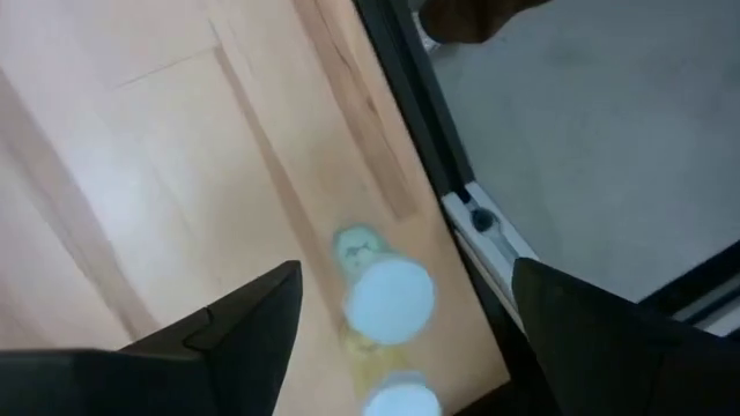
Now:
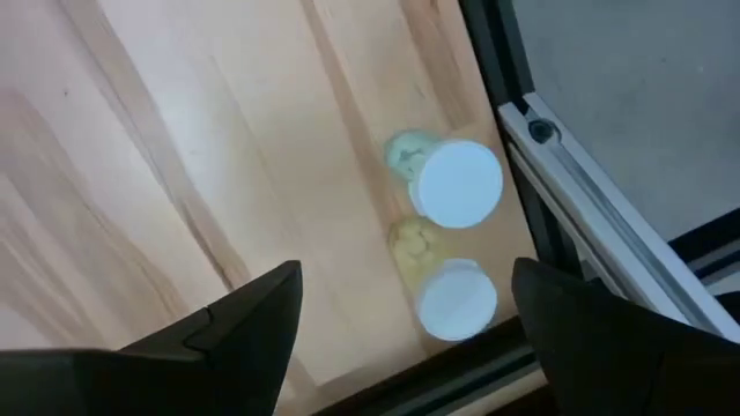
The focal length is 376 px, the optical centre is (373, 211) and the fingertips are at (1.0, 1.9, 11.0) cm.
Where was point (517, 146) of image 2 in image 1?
[462, 233]
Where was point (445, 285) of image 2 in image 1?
[388, 400]
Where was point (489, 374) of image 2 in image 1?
out of view
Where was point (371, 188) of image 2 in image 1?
[319, 281]
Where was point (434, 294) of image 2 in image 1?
[378, 404]
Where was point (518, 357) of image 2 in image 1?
out of view
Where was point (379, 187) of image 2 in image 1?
[327, 280]
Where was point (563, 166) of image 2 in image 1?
[505, 258]
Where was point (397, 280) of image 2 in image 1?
[347, 373]
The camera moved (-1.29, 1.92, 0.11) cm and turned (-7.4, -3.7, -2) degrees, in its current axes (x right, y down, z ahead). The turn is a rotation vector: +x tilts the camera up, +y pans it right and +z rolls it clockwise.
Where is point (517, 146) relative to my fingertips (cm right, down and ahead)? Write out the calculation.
Same point in image 1: (462, 233)
Lens distortion: small
With the camera's turn undone = (462, 233) rotated by (7.4, 3.7, 2) degrees = (488, 188)
Shift in y = 188 - 146 = 42 px
Pixels from centre = 188 - 211 = -23 px
Depth = (focal length * move down - pixels from centre * move ahead) / shift = (376 * 1.92 - (-23) * 0.11) / 42 = (721.92 - (-2.53)) / 42 = 724.45 / 42 = 17.2 cm
Right of the camera = (x - centre x) * depth / focal length = (517 - 373) * 17.2 / 376 = 6.6 cm
Down from the camera = (y - centre y) * depth / focal length = (146 - 211) * 17.2 / 376 = -3.0 cm
From the fingertips = (right, down, depth) - fingertips = (6.6, -3.0, 17.2) - (1.0, 1.9, 11.0) = (5.6, -4.9, 6.2) cm
Between the fingers? no
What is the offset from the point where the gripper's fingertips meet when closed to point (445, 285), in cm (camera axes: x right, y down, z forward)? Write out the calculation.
Same point in image 1: (388, 400)
Lens distortion: small
With the camera's turn undone = (388, 400) rotated by (7.4, 3.7, 2) degrees = (406, 344)
Shift in y = 344 - 285 = 59 px
Pixels from centre = 344 - 211 = 133 px
Depth = (focal length * move down - pixels from centre * move ahead) / shift = (376 * 1.92 - 133 * 0.11) / 59 = (721.92 - 14.63) / 59 = 707.29 / 59 = 12.0 cm
Right of the camera = (x - centre x) * depth / focal length = (445 - 373) * 12.0 / 376 = 2.3 cm
Down from the camera = (y - centre y) * depth / focal length = (285 - 211) * 12.0 / 376 = 2.4 cm
From the fingertips = (right, down, depth) - fingertips = (2.3, 2.4, 12.0) - (1.0, 1.9, 11.0) = (1.3, 0.5, 1.0) cm
Between the fingers? maybe
